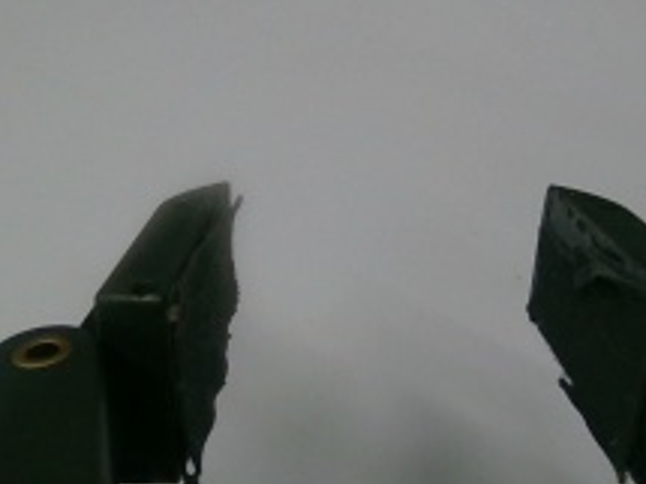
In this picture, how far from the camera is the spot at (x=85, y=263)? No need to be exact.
Relative to the camera, the spot at (x=85, y=263) sits at a depth of 202mm.
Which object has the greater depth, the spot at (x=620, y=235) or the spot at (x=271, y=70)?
Checking the spot at (x=620, y=235) against the spot at (x=271, y=70), the farther from the camera turns out to be the spot at (x=271, y=70).
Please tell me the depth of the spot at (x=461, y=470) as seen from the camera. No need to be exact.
Along the camera's viewing axis, the spot at (x=461, y=470) is 163mm out.
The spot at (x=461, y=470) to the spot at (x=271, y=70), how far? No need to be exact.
The spot at (x=271, y=70) lies at a distance from the spot at (x=461, y=470) of about 177mm.
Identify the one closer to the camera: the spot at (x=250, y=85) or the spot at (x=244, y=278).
Looking at the spot at (x=250, y=85) and the spot at (x=244, y=278), what sits nearer the lens is the spot at (x=244, y=278).
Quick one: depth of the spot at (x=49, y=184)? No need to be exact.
The photo places the spot at (x=49, y=184) at a depth of 224mm.
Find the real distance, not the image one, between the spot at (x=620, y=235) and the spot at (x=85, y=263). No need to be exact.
The segment joining the spot at (x=620, y=235) and the spot at (x=85, y=263) has a length of 164mm.
